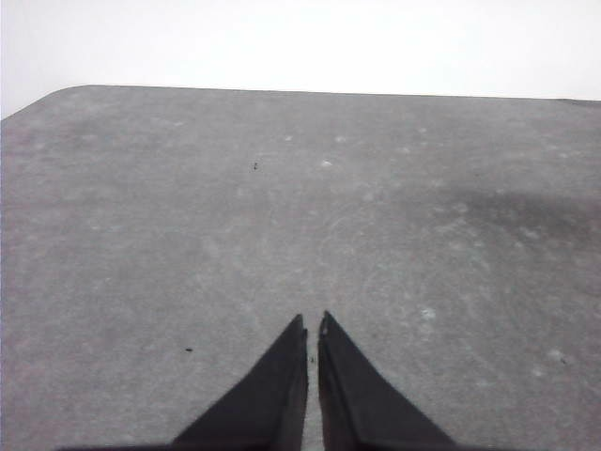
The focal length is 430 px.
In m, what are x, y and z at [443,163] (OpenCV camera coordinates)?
(0.148, -0.070, 0.484)

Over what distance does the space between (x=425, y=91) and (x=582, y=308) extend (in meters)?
0.48

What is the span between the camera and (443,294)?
300mm

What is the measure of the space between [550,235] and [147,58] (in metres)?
0.61

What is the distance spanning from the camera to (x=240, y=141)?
0.52 meters

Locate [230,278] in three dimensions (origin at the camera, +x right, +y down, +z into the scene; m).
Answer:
(-0.059, 0.039, 0.308)

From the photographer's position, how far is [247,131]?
55.2cm

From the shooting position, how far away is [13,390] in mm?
228

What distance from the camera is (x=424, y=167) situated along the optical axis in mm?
473

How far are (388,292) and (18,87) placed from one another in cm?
71.5

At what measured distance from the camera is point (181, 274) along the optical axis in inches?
12.25

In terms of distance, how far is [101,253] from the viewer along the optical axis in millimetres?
330

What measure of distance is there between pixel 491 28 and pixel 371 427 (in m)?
0.70

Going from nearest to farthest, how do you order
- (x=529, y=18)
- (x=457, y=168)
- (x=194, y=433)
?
(x=194, y=433) → (x=457, y=168) → (x=529, y=18)

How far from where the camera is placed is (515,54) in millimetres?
657

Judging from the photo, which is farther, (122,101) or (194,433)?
(122,101)

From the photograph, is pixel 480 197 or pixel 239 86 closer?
pixel 480 197

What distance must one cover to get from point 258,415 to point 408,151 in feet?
1.53

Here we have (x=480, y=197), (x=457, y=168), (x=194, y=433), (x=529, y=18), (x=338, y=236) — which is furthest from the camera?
(x=529, y=18)

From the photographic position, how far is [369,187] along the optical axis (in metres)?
0.43

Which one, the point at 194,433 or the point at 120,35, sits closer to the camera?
the point at 194,433

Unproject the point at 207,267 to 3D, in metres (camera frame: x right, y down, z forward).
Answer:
(-0.079, 0.032, 0.318)

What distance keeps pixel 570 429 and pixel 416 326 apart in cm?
9.4
